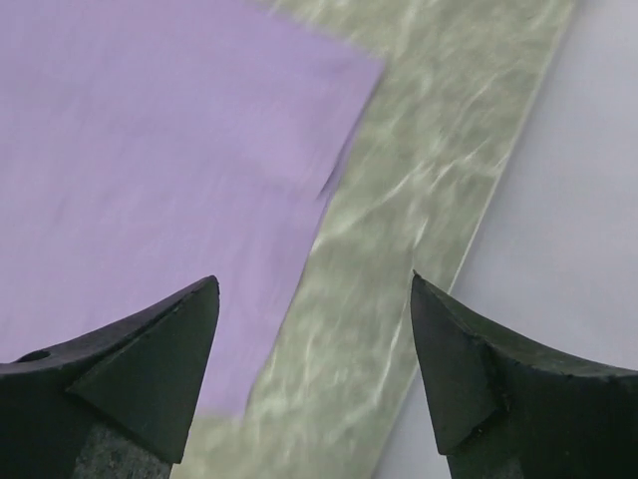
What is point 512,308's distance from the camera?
1.175 feet

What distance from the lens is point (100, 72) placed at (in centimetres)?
28.0

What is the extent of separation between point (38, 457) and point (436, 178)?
35.7 centimetres

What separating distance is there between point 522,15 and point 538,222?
0.189 meters

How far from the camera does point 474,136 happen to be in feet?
1.219

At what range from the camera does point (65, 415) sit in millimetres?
64

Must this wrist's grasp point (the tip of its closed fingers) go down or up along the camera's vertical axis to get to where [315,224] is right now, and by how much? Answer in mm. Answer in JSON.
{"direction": "up", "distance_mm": 31}

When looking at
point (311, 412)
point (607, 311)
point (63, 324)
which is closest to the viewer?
point (607, 311)

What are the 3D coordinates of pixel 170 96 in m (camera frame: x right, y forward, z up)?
(-0.118, 0.296, 0.107)

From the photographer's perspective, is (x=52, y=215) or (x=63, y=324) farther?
(x=63, y=324)

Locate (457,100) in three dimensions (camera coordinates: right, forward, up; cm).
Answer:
(12.0, 35.8, 12.6)

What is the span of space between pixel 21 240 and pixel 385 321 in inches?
12.63

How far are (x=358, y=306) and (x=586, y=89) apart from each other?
288 mm

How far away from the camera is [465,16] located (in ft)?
1.115

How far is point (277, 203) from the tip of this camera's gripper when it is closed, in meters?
0.199

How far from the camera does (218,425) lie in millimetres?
381

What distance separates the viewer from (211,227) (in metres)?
0.330

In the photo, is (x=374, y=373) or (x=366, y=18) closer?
(x=366, y=18)

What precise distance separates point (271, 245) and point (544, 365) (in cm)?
29.3

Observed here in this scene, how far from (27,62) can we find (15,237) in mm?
126

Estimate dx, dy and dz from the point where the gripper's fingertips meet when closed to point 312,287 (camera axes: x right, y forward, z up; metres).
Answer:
(-0.008, 0.219, -0.029)

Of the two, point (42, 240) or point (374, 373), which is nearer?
point (42, 240)

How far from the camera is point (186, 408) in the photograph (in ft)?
0.380

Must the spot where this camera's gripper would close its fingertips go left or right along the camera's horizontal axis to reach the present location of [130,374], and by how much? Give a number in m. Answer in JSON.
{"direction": "left", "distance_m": 0.037}

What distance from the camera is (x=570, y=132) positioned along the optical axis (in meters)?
0.351

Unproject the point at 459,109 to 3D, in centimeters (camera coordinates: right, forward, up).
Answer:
(12.2, 36.1, 11.8)

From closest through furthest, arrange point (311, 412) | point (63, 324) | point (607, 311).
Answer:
point (607, 311) < point (63, 324) < point (311, 412)
